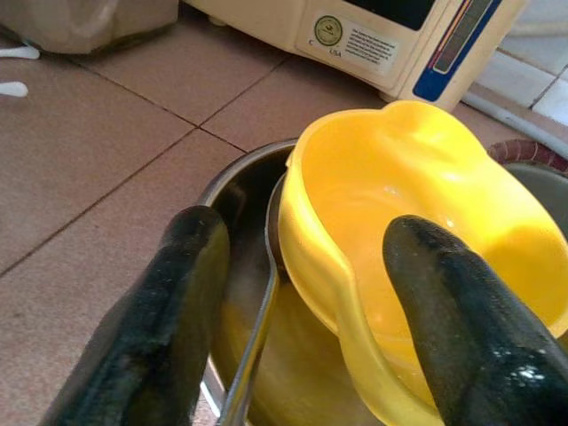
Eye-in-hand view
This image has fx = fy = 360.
The distance from the spot at (215,308) to the metal spoon at (253,347) is 34 mm.
The depth of the metal spoon at (253,347) is 112 mm.
Along the camera's viewing axis, the spot at (141,261) is 149 mm out.
Comparing the spot at (215,308) and the spot at (335,99), the more distant object is the spot at (335,99).
Measured from the camera, the spot at (266,114) is 242 mm away.
The estimated distance from the spot at (266,114) to the spot at (335,99) is 66 mm.
The range from the camera to the spot at (408,187) is 181 mm.
In this image, the depth of the spot at (415,240) is roughly 91 mm.
